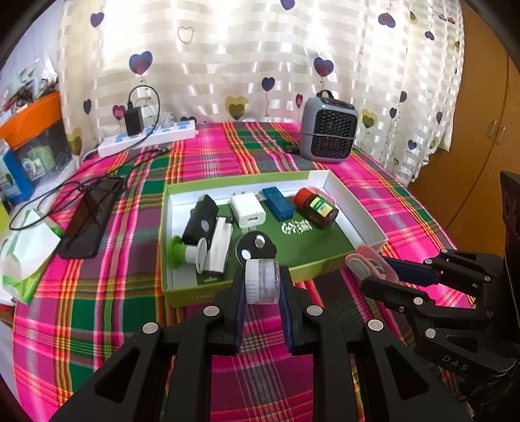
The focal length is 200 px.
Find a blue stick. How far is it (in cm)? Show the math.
Pixel: (278, 206)
Edge pixels: (263, 188), (290, 219)
Size in the image = sqrt((290 - 263)^2 + (219 - 188)^2) = 41 px
Actual size ≈ 5.5 cm
Depth = focal length * actual size / size in the image = 200 * 5.5 / 41 = 26.8 cm
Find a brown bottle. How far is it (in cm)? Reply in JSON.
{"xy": [317, 209], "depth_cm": 23.5}
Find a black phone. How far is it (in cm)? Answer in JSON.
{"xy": [91, 217], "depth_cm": 21.2}
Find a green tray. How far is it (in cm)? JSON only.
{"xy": [208, 292], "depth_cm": 15.2}
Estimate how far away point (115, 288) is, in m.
0.16
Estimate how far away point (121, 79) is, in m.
0.32
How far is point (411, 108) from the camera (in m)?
0.58
